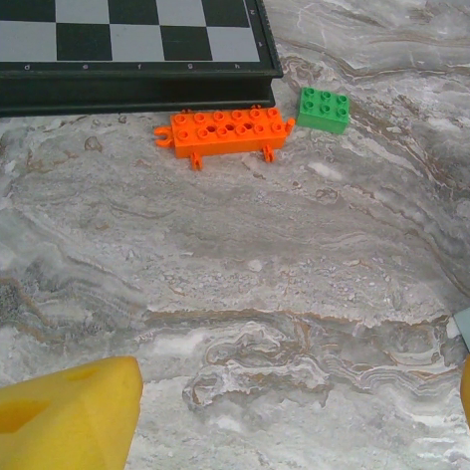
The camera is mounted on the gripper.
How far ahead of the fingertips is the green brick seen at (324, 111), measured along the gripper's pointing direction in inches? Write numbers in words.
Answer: Twelve inches
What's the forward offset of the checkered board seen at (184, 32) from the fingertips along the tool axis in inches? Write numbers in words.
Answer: Twelve inches
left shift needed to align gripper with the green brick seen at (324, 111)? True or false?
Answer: False
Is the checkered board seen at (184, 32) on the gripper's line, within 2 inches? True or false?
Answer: False
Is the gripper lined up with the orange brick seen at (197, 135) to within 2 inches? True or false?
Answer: False
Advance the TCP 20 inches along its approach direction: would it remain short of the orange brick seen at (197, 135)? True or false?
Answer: False
